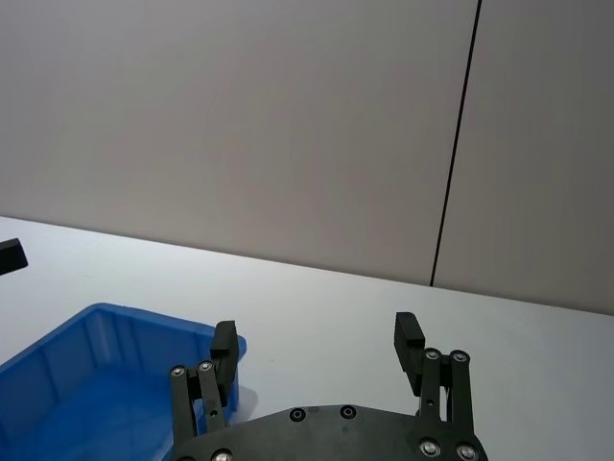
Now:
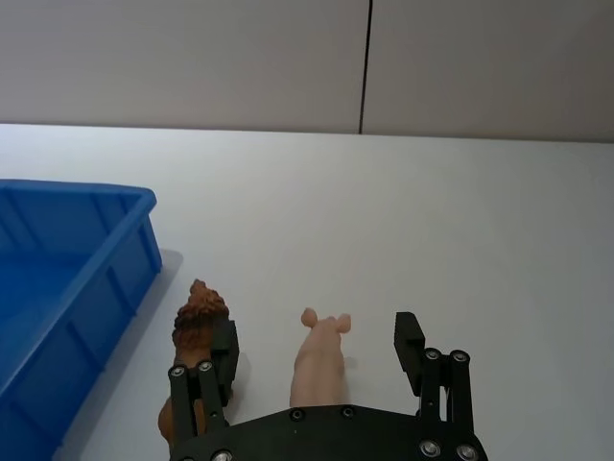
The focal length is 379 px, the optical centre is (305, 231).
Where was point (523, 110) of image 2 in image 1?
[603, 283]
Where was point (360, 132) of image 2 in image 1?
[431, 284]
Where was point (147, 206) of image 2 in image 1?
[239, 354]
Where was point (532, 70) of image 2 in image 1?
[611, 248]
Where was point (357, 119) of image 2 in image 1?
[429, 270]
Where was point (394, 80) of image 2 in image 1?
[468, 241]
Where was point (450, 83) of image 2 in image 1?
[523, 249]
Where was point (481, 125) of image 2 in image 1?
[556, 291]
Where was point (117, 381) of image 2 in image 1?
out of view
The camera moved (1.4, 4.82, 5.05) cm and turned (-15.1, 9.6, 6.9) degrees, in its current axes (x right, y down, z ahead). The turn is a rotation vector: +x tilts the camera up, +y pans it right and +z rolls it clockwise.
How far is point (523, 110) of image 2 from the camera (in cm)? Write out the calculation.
Match in image 1: (603, 283)
Lens distortion: small
Without the rotation = (603, 283) rotated by (15.1, -9.6, -6.9) degrees = (512, 153)
Parallax in y = 153 − 110 = 43 px
Pixels from centre = 153 − 231 = -78 px
Depth = (focal length × move down − pixels from centre × move ahead) ÷ parallax = (379 × 4.82 − (-78) × 5.05) ÷ 43 = (1826.78 − (-393.9)) ÷ 43 = 2220.68 ÷ 43 = 51.6 cm
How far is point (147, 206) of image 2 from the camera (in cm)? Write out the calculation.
Match in image 1: (239, 354)
Lens distortion: small
Without the rotation = (239, 354) rotated by (15.1, -9.6, -6.9) degrees = (186, 263)
Parallax in y = 263 − 206 = 57 px
Pixels from centre = 263 − 231 = 32 px
Depth = (focal length × move down − pixels from centre × move ahead) ÷ parallax = (379 × 4.82 − 32 × 5.05) ÷ 57 = (1826.78 − 161.6) ÷ 57 = 1665.18 ÷ 57 = 29.2 cm
